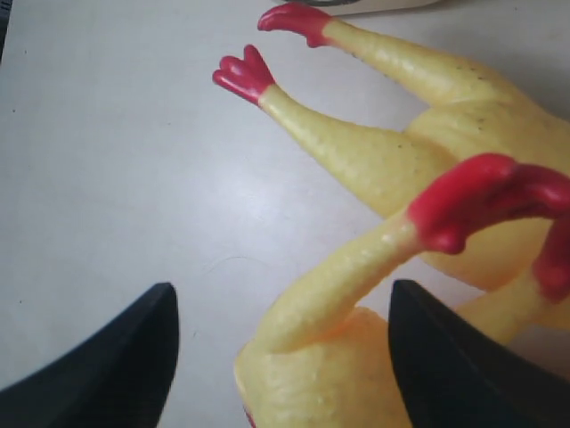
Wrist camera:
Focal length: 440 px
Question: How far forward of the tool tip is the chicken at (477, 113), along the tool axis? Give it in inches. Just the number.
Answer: 2.7

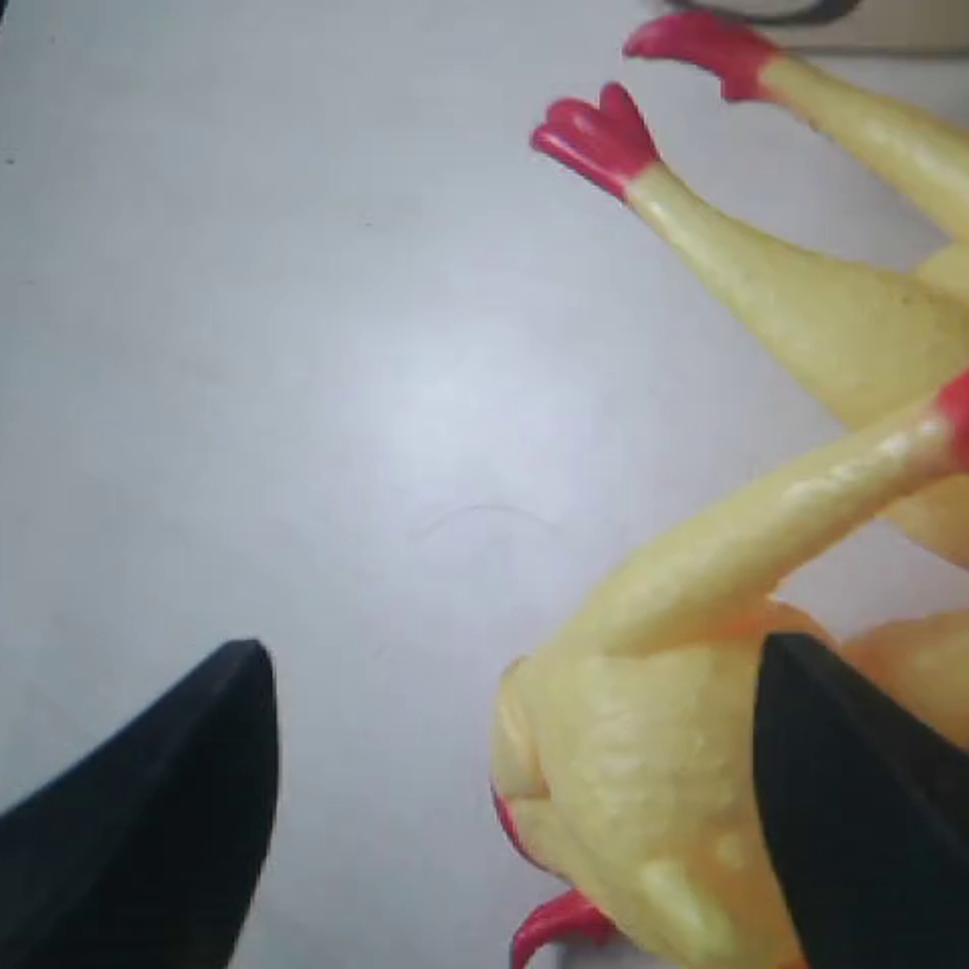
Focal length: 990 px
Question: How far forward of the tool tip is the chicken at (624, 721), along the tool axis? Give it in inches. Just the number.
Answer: 2.6

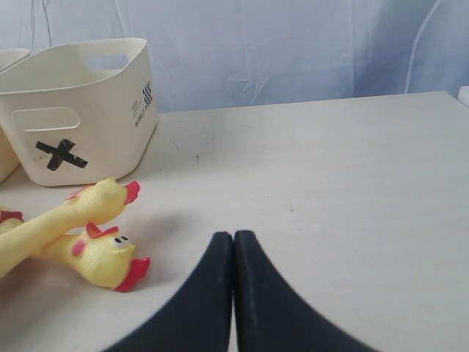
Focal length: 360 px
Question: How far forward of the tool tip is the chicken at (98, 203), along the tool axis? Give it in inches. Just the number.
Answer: 8.6

